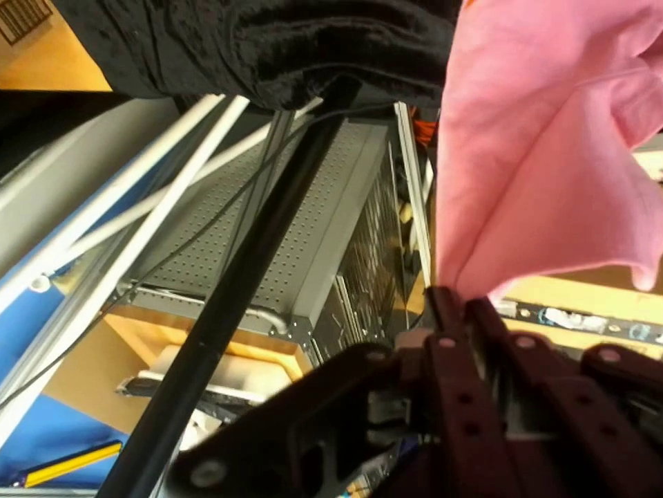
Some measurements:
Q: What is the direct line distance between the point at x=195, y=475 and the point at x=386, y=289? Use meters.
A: 1.78m
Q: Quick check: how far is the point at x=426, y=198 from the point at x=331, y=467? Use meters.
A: 1.69m
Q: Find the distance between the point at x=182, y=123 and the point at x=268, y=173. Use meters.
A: 0.22m
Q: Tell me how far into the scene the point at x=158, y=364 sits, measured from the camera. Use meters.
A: 1.24m
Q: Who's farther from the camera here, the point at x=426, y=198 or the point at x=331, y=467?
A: The point at x=426, y=198
